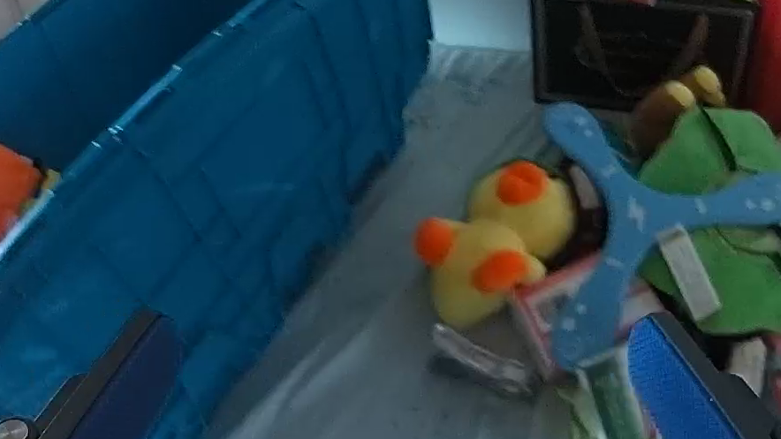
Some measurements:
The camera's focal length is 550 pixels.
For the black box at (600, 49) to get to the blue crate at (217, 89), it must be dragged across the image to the left.
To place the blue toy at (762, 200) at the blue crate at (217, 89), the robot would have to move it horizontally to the left in the image.
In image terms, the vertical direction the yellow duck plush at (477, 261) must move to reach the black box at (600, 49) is up.
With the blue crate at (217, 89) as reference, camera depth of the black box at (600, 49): farther.
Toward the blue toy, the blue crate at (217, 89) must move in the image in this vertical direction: down.
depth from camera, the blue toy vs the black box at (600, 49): closer
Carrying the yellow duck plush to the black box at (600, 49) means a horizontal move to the right in the frame.
